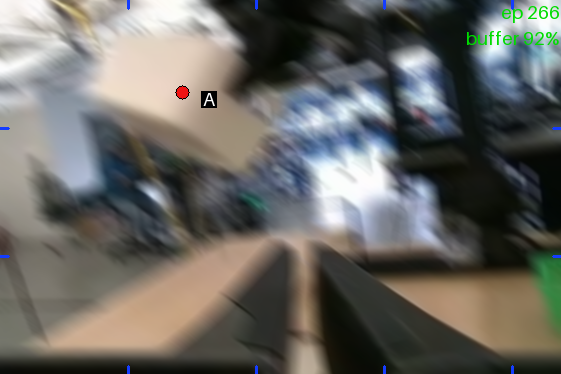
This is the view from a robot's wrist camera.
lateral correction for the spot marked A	Left.
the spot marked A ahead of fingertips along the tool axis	28.6cm.
